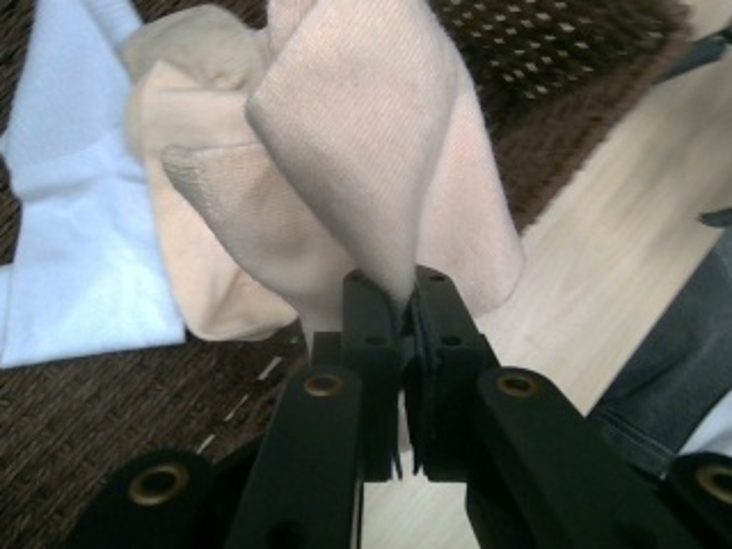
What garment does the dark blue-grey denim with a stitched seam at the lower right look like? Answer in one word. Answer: Jeans
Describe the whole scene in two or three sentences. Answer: A black gripper holds up a soft peach-coloured piece of fabric that looks like a sock. Behind it, more peach and beige fabric and a white piece with a bluish tint lie on a dark brown woven surface. To the right there is a pale wood-look surface, with some dark denim at the edge.
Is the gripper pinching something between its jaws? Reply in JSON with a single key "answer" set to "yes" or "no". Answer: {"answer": "yes"}
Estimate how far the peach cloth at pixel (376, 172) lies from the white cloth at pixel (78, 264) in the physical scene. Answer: approximately 19.4 cm
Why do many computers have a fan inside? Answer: The fan moves air through the computer to keep its parts from overheating.
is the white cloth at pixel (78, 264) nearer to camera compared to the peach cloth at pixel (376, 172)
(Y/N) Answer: N
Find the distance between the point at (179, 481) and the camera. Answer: approximately 5.5 cm
